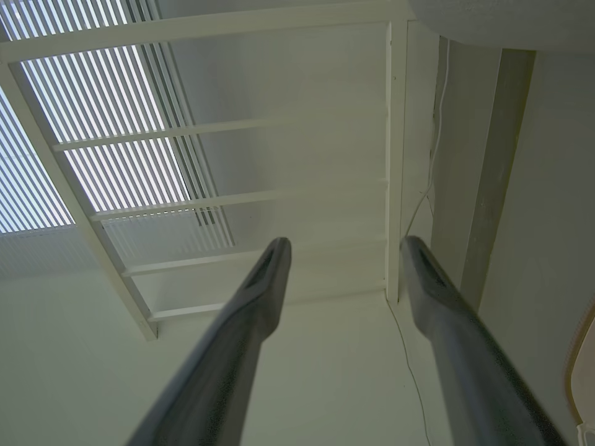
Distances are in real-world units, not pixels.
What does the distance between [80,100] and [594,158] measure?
1.119 meters

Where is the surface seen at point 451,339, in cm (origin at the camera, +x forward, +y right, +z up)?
(6.9, 3.7, -2.8)

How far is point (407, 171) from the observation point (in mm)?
1032

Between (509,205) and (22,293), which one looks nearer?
(509,205)

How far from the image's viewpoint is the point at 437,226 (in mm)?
957

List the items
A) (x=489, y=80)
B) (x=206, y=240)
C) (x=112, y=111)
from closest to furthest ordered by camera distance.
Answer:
1. (x=489, y=80)
2. (x=112, y=111)
3. (x=206, y=240)

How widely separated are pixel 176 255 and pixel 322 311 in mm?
561

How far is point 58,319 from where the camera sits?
1.171 meters

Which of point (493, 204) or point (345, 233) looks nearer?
point (493, 204)

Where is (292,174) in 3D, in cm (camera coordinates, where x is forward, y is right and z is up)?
(106.3, -1.4, 17.0)

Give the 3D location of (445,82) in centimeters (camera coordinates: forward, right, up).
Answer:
(76.5, 40.0, 38.3)

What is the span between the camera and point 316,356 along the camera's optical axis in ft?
3.332

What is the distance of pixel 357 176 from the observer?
1.057m

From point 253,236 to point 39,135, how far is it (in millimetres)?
650

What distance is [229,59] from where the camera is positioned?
878mm

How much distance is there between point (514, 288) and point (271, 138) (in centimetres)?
82.1

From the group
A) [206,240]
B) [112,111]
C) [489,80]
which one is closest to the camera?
[489,80]

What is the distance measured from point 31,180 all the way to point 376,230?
1.208 m

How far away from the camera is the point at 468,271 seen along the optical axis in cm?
79.4

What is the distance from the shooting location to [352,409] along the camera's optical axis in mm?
960

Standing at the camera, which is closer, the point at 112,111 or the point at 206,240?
the point at 112,111

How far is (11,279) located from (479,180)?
1683 mm

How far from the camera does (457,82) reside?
710 millimetres
